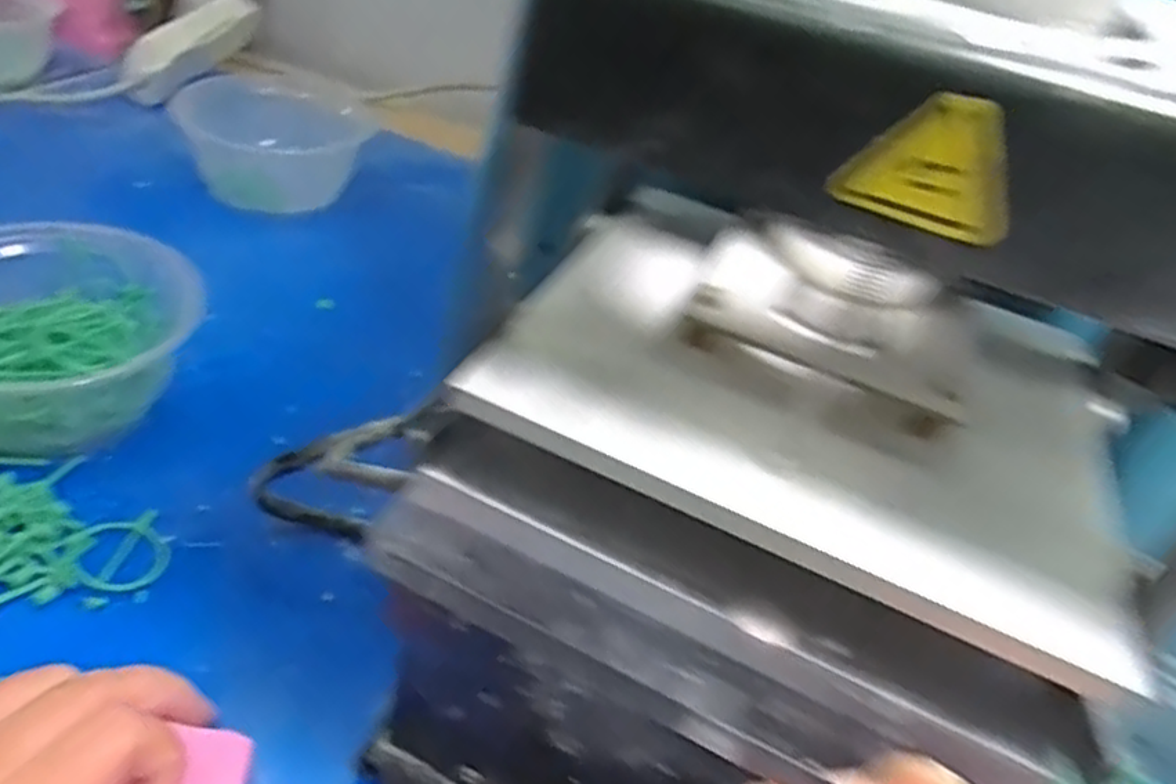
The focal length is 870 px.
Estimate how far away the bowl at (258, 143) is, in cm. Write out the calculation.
Opposite edges: (166, 104), (371, 137)
Actual span ≈ 14.7 cm
Apparent span = √((371 - 166)² + (137 - 104)²) = 208 px
Distance = focal length · actual span / apparent span = 870 · 14.7 / 208 = 61.5 cm
